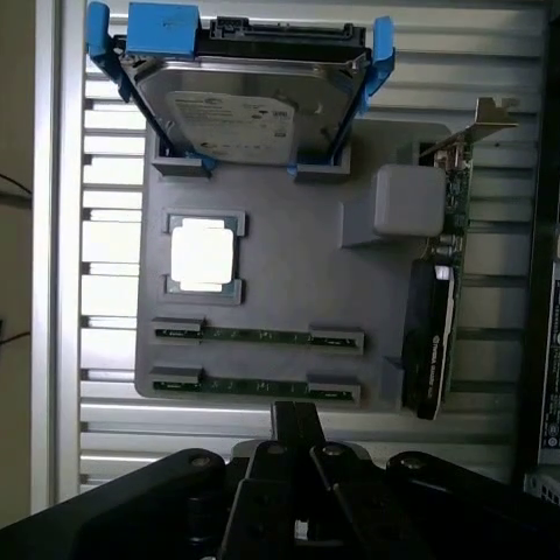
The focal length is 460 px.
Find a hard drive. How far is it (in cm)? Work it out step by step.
Position in the image: (237, 90)
Endpoints: (111, 79), (371, 95)
Size in the image = √((371 − 111)² + (95 − 79)²) = 260 px
True size ≈ 11.2 cm
Distance from the camera = focal length × true size / size in the image = 460 × 11.2 / 260 = 19.8 cm
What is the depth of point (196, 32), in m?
0.175
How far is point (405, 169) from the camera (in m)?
0.188
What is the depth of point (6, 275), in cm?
118.1
